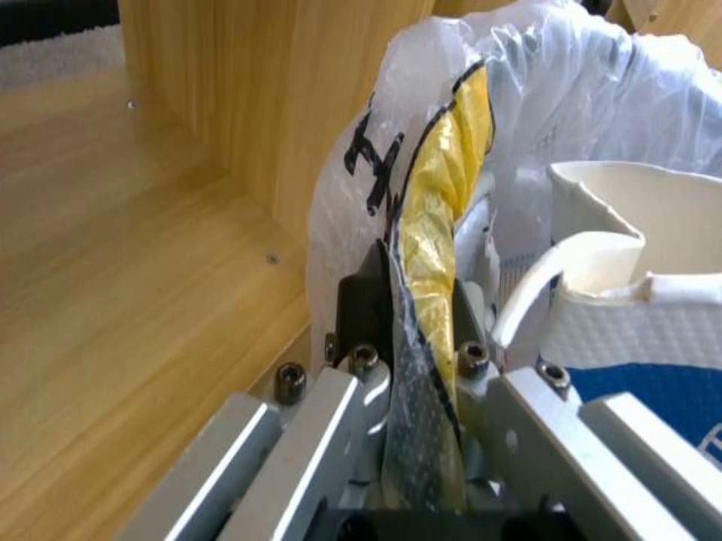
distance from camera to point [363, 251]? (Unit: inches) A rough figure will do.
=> 6
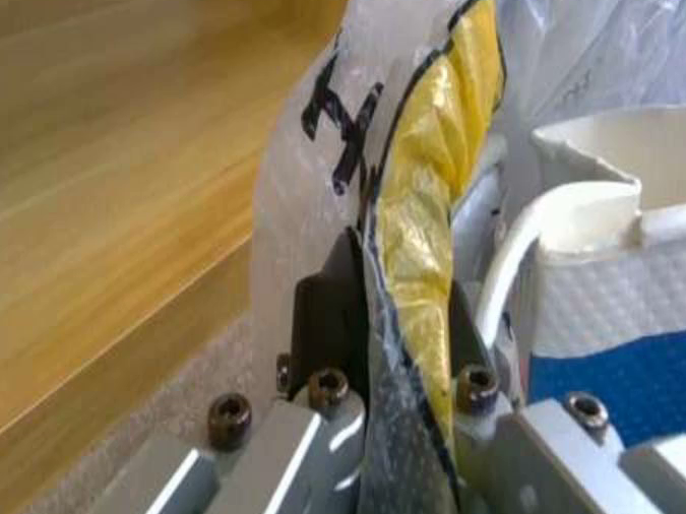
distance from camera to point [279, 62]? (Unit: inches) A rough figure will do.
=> 23
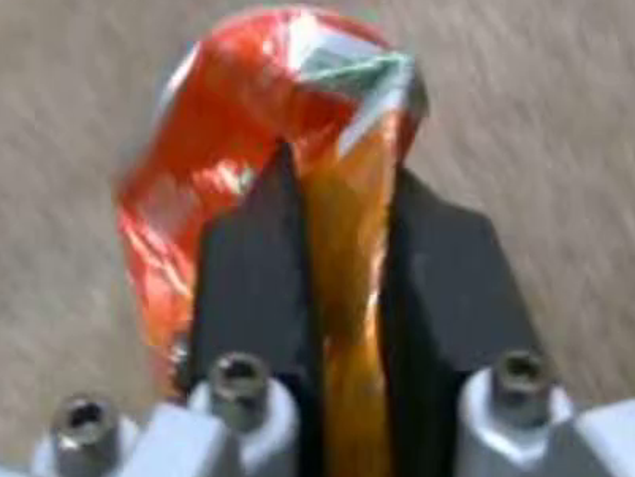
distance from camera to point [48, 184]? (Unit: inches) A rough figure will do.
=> 14
